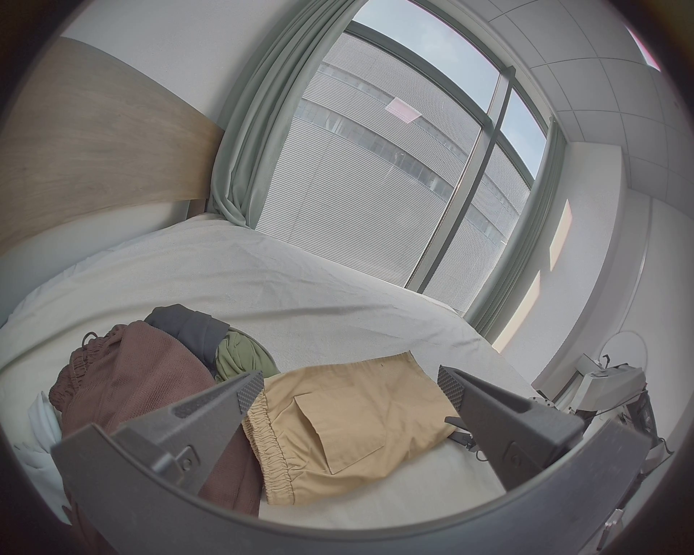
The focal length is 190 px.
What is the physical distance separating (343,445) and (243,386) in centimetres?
21.6

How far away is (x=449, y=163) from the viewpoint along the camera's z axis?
1238 millimetres

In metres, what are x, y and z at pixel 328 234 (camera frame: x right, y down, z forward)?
(-0.128, -0.293, 1.262)

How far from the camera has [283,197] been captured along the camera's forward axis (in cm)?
109.5

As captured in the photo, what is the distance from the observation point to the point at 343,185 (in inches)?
45.36

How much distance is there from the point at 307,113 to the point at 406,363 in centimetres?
138.3

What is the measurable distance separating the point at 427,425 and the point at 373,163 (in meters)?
1.35

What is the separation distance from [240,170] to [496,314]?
2.48 m

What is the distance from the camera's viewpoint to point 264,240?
93.3cm

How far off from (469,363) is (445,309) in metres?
0.77

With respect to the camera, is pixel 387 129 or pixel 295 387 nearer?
pixel 295 387

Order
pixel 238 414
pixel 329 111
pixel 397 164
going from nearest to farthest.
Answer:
pixel 238 414, pixel 329 111, pixel 397 164

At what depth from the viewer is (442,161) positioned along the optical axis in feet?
4.00

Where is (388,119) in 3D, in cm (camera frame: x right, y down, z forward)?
(28.0, -107.0, 102.4)

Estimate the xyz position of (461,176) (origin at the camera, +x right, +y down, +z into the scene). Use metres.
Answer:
(0.960, -0.843, 1.298)

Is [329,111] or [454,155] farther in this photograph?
[454,155]

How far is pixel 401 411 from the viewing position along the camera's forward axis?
32.7 cm

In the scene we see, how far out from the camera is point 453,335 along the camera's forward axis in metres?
0.90

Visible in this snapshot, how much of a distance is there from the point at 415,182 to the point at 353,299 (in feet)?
3.42

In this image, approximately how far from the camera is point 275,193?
1073 millimetres

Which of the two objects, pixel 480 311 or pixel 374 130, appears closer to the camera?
pixel 374 130

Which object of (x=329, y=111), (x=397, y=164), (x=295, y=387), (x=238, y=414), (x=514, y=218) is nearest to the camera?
(x=238, y=414)

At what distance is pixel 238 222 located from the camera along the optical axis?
0.94m
